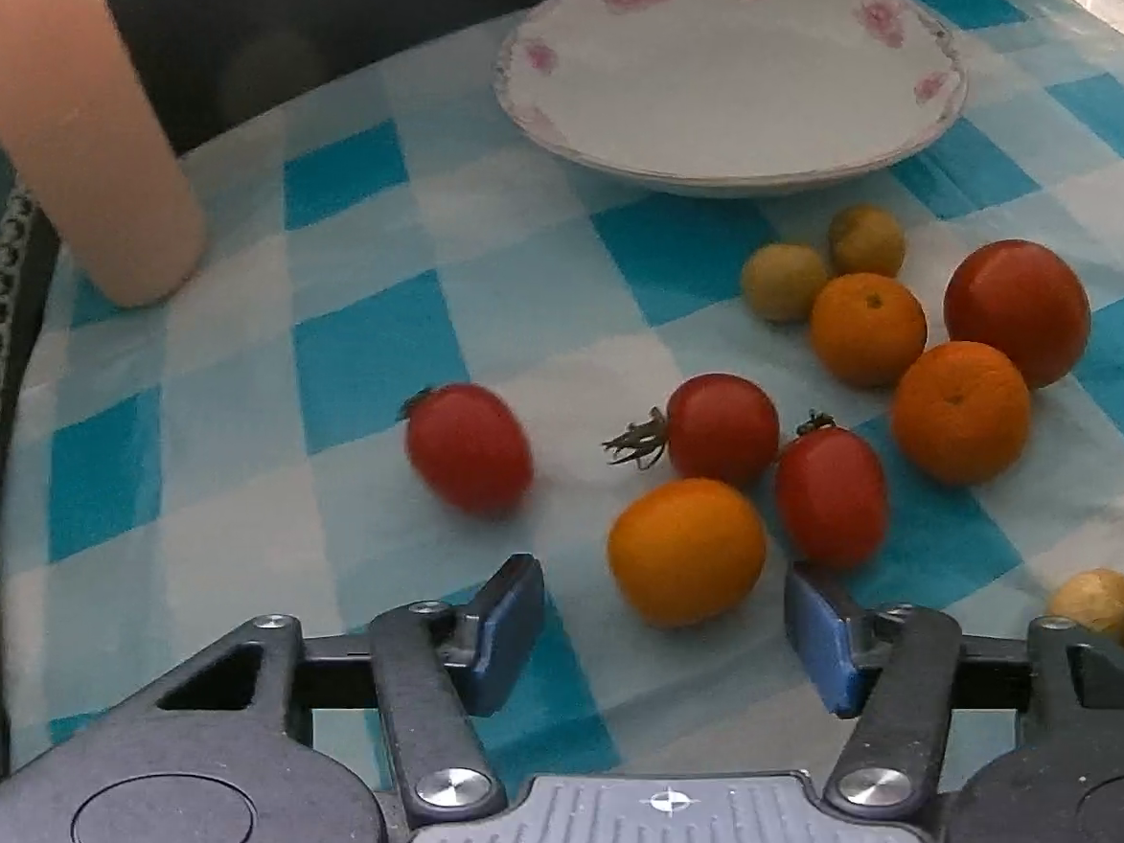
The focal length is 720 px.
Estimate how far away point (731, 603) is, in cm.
15.7
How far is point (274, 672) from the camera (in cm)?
7.8
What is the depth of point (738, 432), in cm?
17.2
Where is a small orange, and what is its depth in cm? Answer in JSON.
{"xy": [686, 552], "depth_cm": 15.0}
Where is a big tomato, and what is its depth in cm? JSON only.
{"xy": [1017, 310], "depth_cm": 17.3}
